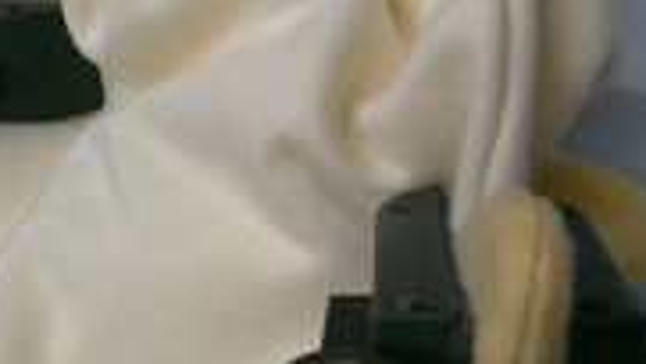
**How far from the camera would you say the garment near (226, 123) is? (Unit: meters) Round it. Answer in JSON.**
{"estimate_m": 0.11}

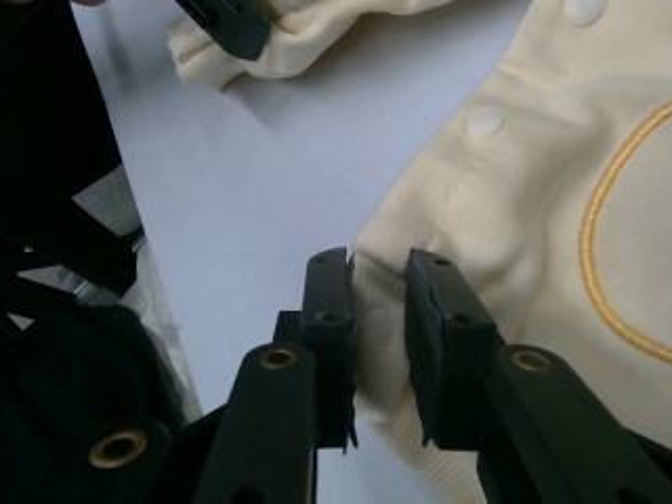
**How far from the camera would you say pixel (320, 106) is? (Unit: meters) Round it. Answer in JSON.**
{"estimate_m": 0.20}

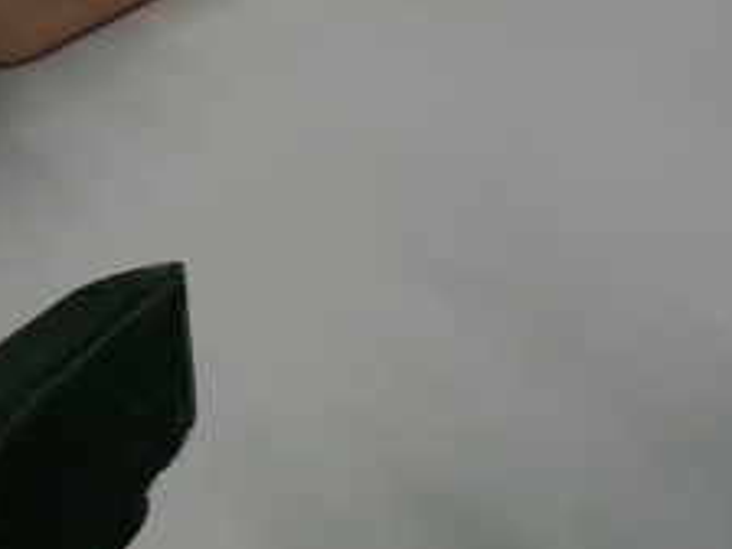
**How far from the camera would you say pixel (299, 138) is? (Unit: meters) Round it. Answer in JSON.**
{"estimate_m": 0.29}

